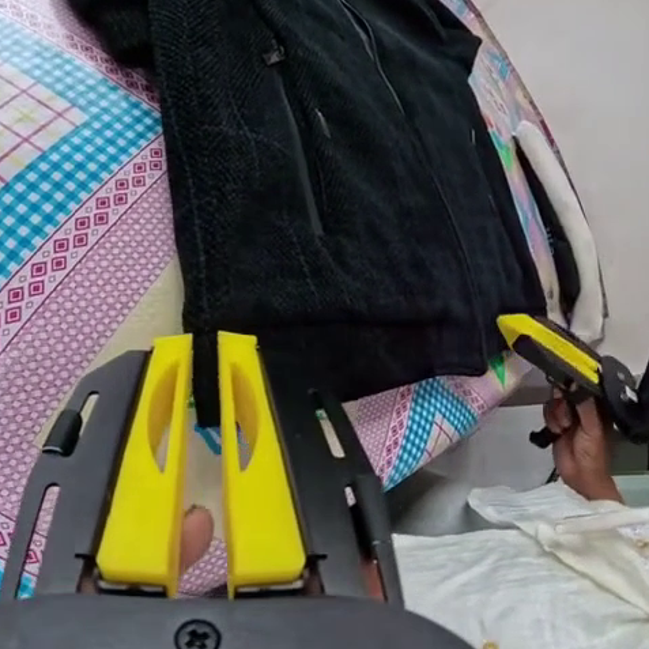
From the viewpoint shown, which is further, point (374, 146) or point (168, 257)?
point (374, 146)

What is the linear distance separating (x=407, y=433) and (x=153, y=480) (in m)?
0.269

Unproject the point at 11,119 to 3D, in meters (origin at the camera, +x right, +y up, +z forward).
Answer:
(-0.159, 0.118, 0.142)

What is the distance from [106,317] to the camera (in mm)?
163

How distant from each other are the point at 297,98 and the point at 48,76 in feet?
0.599

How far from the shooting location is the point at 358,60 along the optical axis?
1.204 feet

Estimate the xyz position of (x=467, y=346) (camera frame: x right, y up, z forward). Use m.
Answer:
(0.140, -0.020, 0.370)

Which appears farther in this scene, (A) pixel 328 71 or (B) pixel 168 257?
(A) pixel 328 71

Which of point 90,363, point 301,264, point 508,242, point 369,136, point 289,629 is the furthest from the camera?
point 508,242

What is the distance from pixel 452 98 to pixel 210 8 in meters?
0.411

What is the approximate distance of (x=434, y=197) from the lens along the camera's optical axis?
1.276 feet

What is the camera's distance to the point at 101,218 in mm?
170

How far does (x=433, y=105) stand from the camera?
46.3 centimetres

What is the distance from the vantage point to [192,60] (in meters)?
0.210

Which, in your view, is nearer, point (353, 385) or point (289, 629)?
point (289, 629)

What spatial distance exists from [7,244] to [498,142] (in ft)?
2.926

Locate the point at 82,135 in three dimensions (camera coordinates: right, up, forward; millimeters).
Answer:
(-128, 111, 170)

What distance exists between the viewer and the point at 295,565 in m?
0.061

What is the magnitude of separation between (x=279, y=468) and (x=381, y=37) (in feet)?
1.807

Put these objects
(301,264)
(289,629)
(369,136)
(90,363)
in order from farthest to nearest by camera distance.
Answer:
(369,136) > (301,264) > (90,363) > (289,629)

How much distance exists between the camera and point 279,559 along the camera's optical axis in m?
0.062

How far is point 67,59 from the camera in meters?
0.171

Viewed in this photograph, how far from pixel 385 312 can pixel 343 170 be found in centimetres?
11.1
